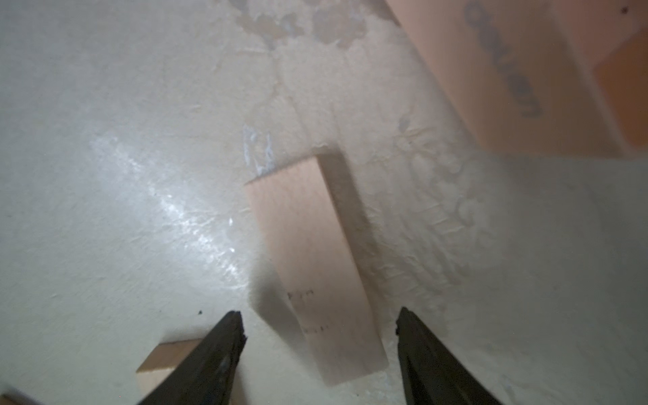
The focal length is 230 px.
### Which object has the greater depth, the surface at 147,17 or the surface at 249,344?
The surface at 249,344

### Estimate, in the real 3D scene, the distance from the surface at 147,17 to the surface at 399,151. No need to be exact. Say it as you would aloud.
Eleven centimetres

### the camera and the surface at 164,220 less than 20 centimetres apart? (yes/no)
Yes

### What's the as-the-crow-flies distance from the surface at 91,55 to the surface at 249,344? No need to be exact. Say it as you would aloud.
Thirteen centimetres

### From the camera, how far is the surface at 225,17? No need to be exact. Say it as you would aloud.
Eight centimetres

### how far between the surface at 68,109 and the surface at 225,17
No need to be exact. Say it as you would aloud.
Seven centimetres

